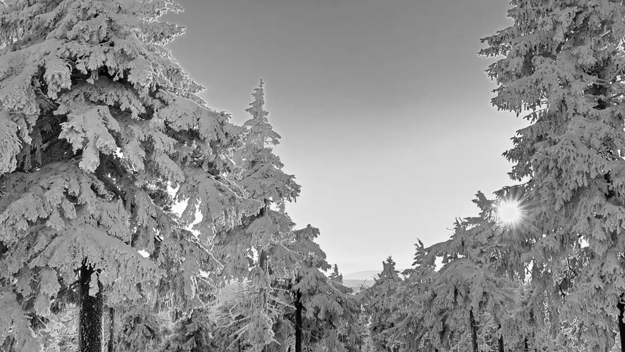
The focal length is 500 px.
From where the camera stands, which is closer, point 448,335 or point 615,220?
point 615,220

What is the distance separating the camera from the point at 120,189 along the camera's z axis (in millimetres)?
11351

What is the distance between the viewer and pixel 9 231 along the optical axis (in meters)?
9.22

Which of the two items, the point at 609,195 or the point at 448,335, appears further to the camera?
the point at 448,335

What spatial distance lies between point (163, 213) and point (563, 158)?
878 centimetres

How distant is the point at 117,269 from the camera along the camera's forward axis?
381 inches

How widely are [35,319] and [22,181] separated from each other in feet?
10.8

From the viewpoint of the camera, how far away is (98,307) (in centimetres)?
1146

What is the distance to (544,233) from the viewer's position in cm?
1175

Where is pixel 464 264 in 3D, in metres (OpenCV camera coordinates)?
(8.23, 4.82, 27.44)

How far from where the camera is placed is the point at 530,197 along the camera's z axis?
470 inches

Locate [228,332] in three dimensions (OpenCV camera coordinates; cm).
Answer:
(-601, 1119, 3622)

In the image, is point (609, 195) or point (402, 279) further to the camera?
point (402, 279)

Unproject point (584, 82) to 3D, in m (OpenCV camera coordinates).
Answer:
(6.06, -2.09, 11.16)

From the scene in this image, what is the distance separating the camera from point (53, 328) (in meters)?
13.6

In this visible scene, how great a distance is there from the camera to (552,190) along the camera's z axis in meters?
11.4

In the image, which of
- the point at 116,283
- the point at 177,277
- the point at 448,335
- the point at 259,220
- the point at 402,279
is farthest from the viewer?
the point at 402,279

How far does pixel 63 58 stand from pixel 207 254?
5.15m

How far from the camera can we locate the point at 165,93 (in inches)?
438

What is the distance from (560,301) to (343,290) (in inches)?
718

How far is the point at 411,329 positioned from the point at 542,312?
2217 cm

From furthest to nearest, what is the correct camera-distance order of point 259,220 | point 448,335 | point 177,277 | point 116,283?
point 448,335
point 259,220
point 177,277
point 116,283

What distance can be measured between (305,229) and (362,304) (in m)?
13.2
